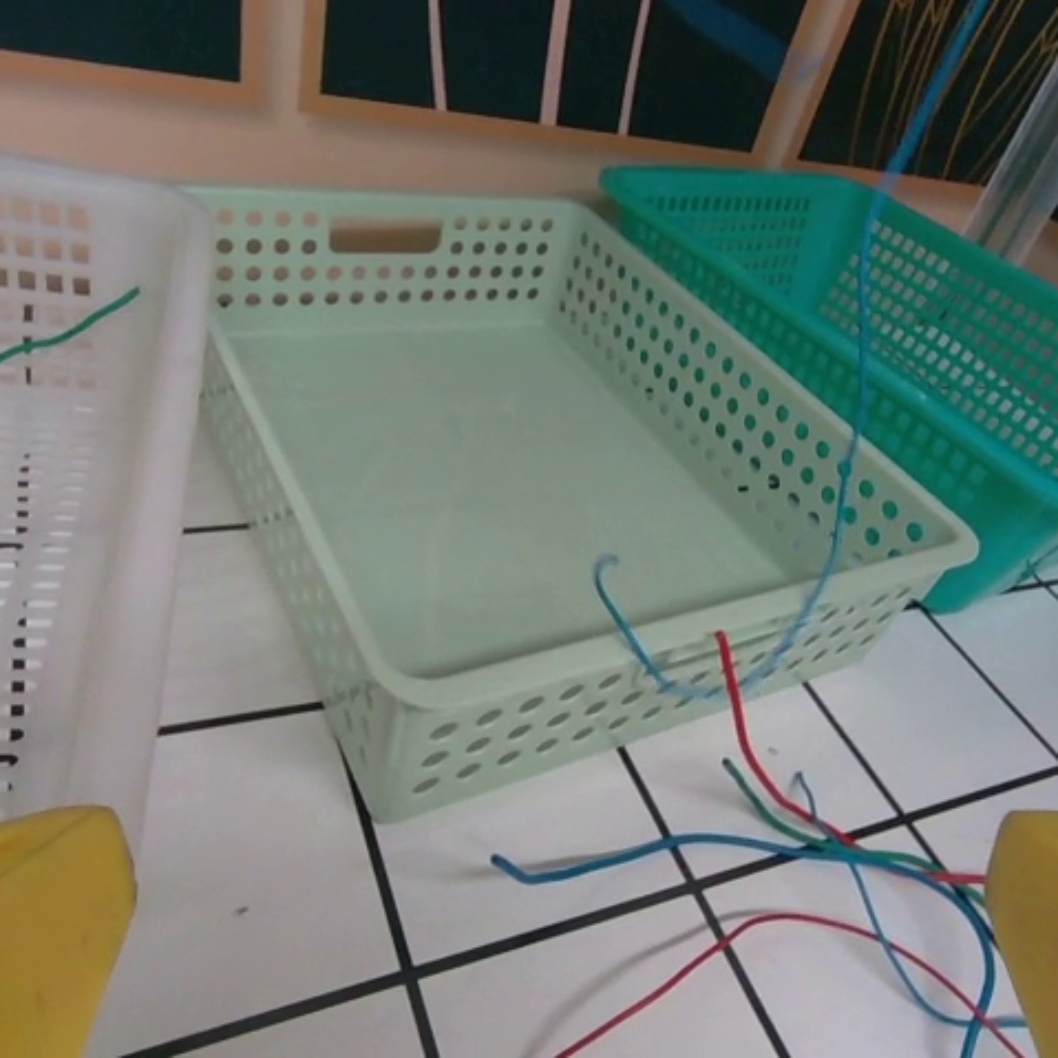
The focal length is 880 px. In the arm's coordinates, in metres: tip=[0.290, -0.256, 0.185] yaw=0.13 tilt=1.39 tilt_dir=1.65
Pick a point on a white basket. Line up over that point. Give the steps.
White basket: at (14, 517)
Where the gripper would land: below the image
Offset right in the image ≈ -0.175 m
Offset up in the image ≈ 0.221 m
Image right, in the arm's axes = (cos(yaw), sin(yaw)) = (cos(0.13), sin(0.13)) = (0.992, 0.130)
Image up, in the arm's axes = (-sin(yaw), cos(yaw)) = (-0.130, 0.992)
Move = offset right × image right + offset up × image up = -0.175 × (0.992, 0.130) + 0.221 × (-0.130, 0.992) = (-0.202, 0.196) m
Target = tip + move = (0.290, -0.256) + (-0.202, 0.196) = (0.088, -0.060) m
Distance to move = √((-0.202)² + 0.196²) = 0.281 m
Lined up before the move (within 0.02 m)? 0.281 ≥ 0.02, so no
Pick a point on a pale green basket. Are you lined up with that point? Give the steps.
Pale green basket: at (467, 396)
Where the gripper would land: below the image
Offset right in the image ≈ -0.007 m
Offset up in the image ≈ 0.381 m
Image right, in the arm's axes = (cos(yaw), sin(yaw)) = (cos(0.13), sin(0.13)) = (0.992, 0.130)
Image up, in the arm's axes = (-sin(yaw), cos(yaw)) = (-0.130, 0.992)
Move = offset right × image right + offset up × image up = -0.007 × (0.992, 0.130) + 0.381 × (-0.130, 0.992) = (-0.056, 0.377) m
Target = tip + move = (0.290, -0.256) + (-0.056, 0.377) = (0.234, 0.121) m
Distance to move = √((-0.056)² + 0.377²) = 0.381 m
Lined up (within 0.02 m)? 0.381 ≥ 0.02, so no
